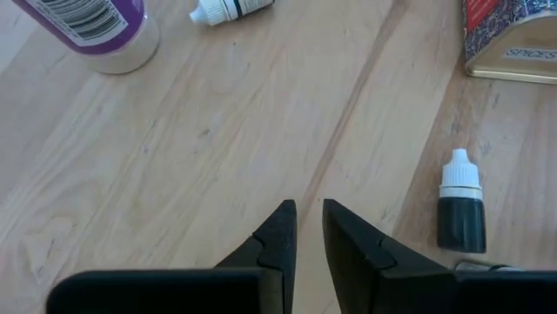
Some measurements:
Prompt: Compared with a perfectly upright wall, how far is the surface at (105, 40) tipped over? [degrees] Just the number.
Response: 0

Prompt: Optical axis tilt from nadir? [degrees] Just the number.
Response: 12

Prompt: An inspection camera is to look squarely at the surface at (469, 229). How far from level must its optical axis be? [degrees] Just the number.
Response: 84

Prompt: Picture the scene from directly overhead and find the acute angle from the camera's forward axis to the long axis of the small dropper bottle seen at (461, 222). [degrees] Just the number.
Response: 10

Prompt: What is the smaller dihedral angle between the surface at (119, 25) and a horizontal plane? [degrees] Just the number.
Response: 88

